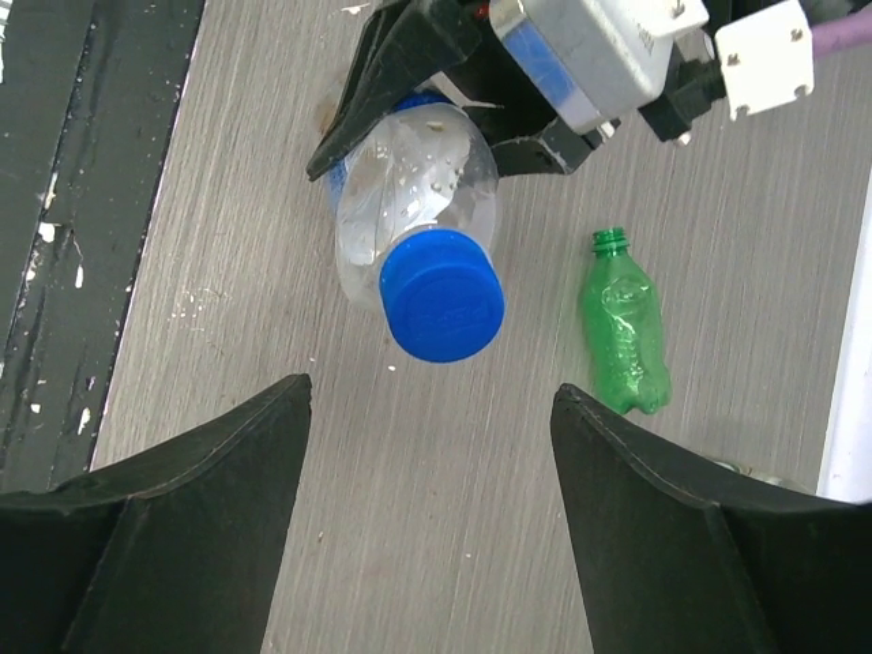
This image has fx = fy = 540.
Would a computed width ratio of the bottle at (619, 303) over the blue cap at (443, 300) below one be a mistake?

yes

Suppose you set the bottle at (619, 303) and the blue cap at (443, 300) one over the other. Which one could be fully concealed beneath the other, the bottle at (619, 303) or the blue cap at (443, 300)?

the blue cap

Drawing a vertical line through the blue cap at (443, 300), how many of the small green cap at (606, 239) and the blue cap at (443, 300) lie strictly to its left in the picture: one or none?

none

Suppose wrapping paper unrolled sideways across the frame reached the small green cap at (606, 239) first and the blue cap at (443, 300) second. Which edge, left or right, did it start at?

right

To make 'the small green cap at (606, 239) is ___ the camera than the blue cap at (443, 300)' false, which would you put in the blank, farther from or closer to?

closer to

